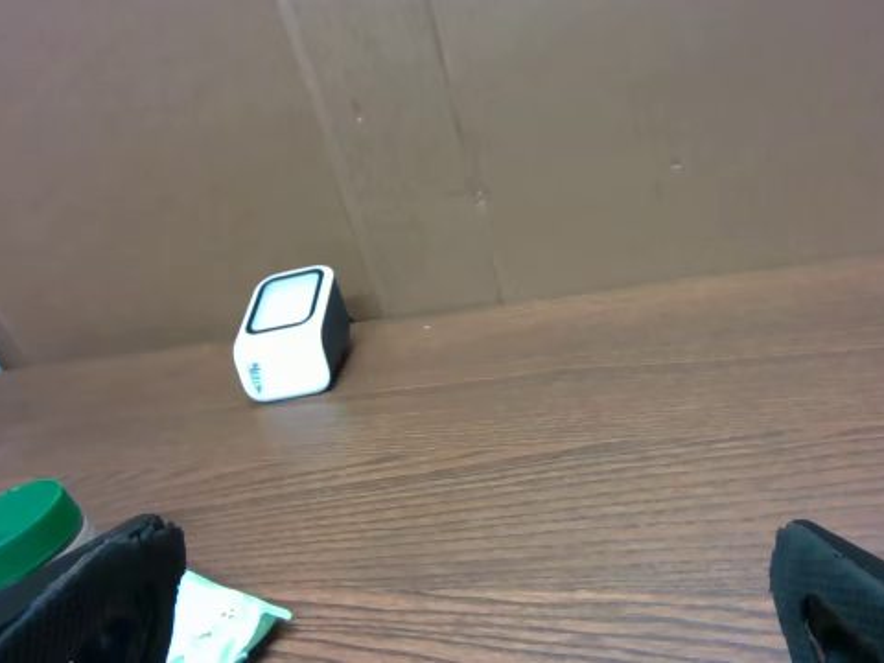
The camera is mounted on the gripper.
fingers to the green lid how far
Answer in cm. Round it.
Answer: 35
